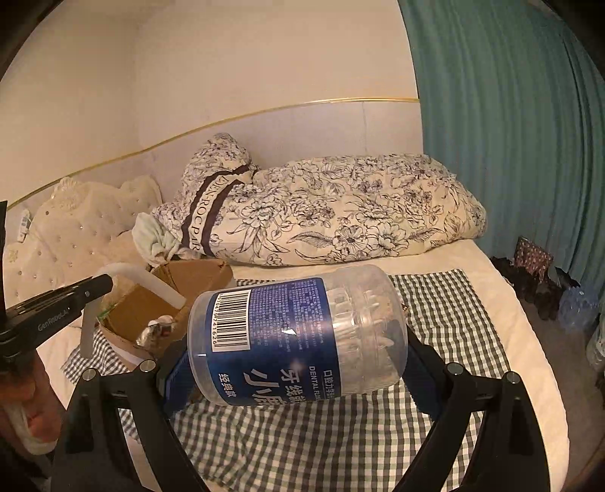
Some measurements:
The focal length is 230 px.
[request] How much distance separates the camera from pixel (413, 223) in centimeters? Roughly is fine.
[reply] 67 centimeters
[request] Which is nearer to the camera, would you say: pixel (461, 209) or pixel (237, 110)?
[reply] Pixel (461, 209)
[request] Tell me how far into the scene pixel (253, 211) sits, measured from the camera. In centimeters, please. Roughly is fine.
[reply] 73 centimeters
[request] How far does pixel (246, 413) lie from the point of view of this shot in centimeters? Roughly is fine.
[reply] 32 centimeters
[request] I'd like the distance from the camera to pixel (364, 229). In centimeters, please. Roughly is fine.
[reply] 68 centimeters
[request] What's the camera's distance to pixel (182, 95) in centimeters? Roughly is fine.
[reply] 124 centimeters
[request] What is the direct line distance between pixel (364, 229) and pixel (246, 413) in centimeters? Roughly is fine.
[reply] 57 centimeters
[request] How far do you reckon pixel (237, 110) is from pixel (253, 211) in centimeters? Roughly is fine.
[reply] 97 centimeters
